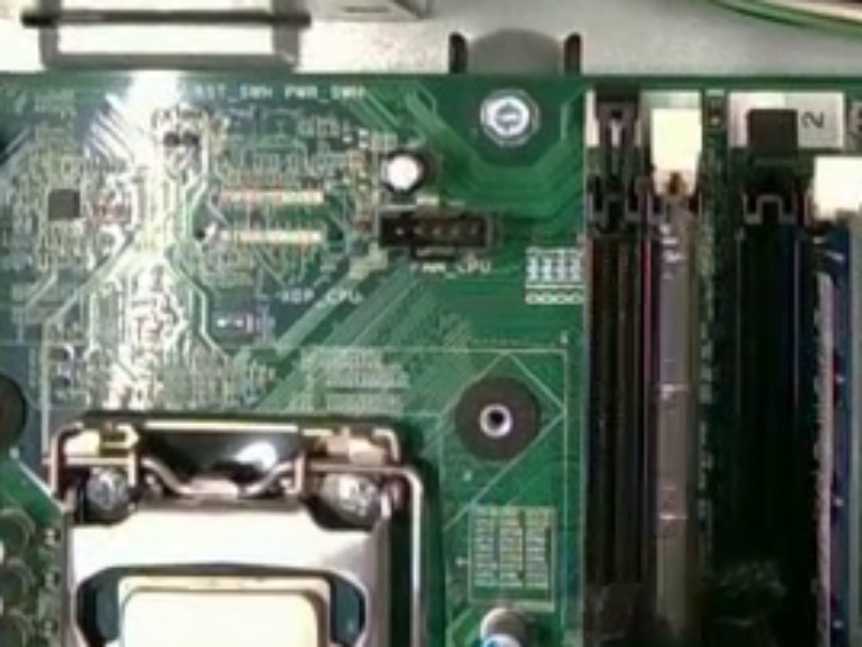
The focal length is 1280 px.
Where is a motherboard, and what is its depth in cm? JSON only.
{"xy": [75, 443], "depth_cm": 17.9}
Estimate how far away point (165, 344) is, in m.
0.183
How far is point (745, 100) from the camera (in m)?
0.175
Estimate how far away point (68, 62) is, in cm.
18.9
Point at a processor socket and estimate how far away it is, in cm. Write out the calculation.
Position in the image: (248, 558)
Endpoints: (64, 633), (423, 620)
Span in the image = sqrt((423 - 64)^2 + (633 - 620)^2) = 359 px
Real span ≈ 5.0 cm
Depth = focal length * real span / span in the image = 1280 * 5.0 / 359 = 17.8 cm
